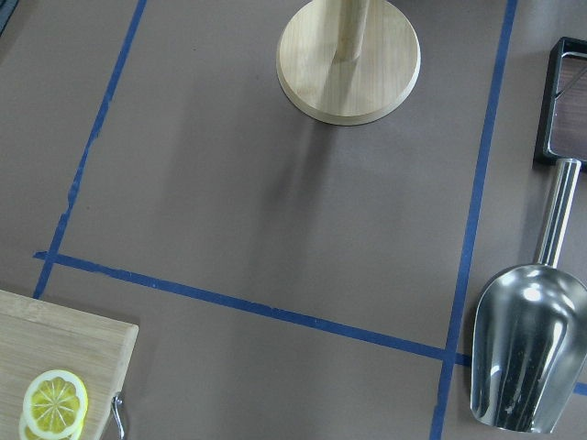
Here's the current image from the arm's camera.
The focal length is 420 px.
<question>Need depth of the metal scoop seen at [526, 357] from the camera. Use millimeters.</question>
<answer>357 millimeters or so.</answer>
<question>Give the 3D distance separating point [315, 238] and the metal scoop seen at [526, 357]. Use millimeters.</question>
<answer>210 millimeters</answer>
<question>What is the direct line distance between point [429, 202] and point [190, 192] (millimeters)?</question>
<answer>241 millimeters or so.</answer>
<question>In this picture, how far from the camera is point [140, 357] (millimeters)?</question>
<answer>The depth is 404 millimeters.</answer>
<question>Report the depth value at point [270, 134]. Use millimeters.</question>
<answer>Its depth is about 444 millimeters.</answer>
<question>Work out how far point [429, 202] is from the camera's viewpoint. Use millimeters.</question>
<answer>It's 419 millimeters away.</answer>
